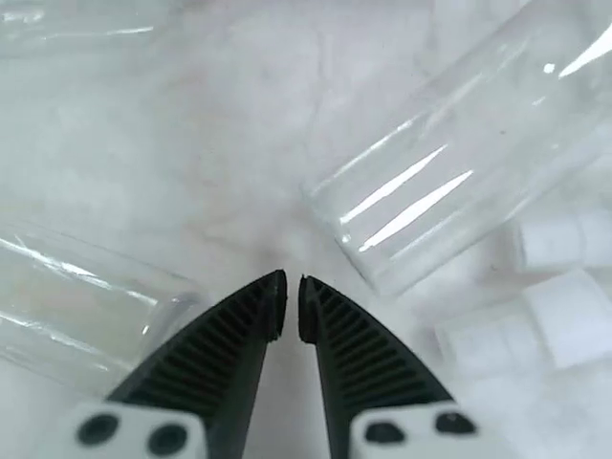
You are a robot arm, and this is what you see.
(1) Estimate the true distance between the point at x=551, y=106 and the point at x=14, y=404.
A: 24 centimetres
B: 43 centimetres
Solution: A
(2) Say the depth of the point at x=290, y=54.
A: 28 centimetres
B: 17 centimetres
Solution: B
(3) What's the z-distance of the point at x=14, y=404 from the camera?
A: 18 centimetres
B: 11 centimetres
Solution: A
(4) How far from the point at x=527, y=213 is the point at x=48, y=233?
A: 19 centimetres
B: 12 centimetres
C: 7 centimetres
D: 5 centimetres
Solution: A
